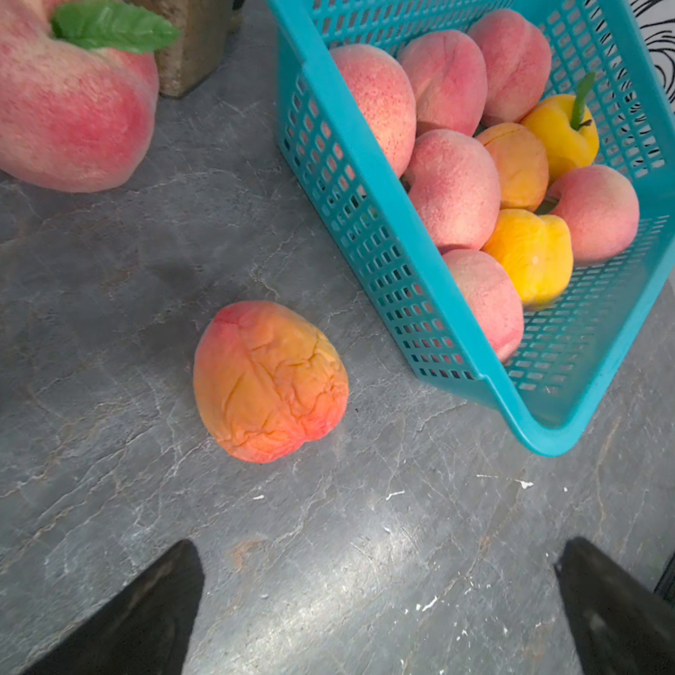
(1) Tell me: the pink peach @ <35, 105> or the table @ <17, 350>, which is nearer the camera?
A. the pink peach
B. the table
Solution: A. the pink peach
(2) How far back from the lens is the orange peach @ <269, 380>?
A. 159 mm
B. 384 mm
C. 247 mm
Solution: A. 159 mm
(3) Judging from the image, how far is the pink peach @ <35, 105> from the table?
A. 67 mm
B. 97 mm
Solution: B. 97 mm
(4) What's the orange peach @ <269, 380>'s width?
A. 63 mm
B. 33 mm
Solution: A. 63 mm
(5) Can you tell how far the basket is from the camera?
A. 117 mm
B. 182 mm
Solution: B. 182 mm
